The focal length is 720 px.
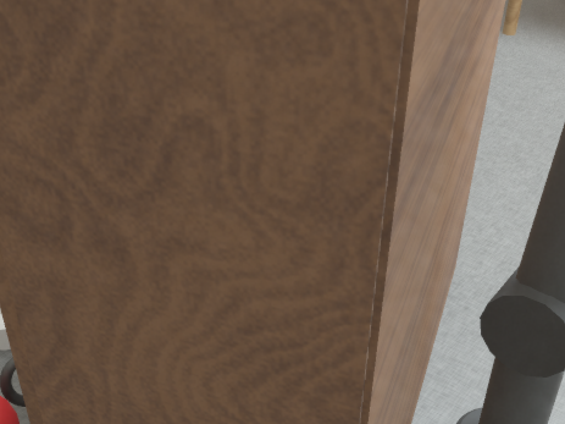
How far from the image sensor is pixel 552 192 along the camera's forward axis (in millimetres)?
460

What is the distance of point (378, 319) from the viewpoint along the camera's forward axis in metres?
0.293

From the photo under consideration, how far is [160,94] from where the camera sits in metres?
0.271

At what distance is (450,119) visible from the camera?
1.336 feet

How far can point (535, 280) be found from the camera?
489 mm

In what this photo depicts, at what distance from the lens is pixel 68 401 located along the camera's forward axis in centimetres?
39.4

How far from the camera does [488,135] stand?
1171mm
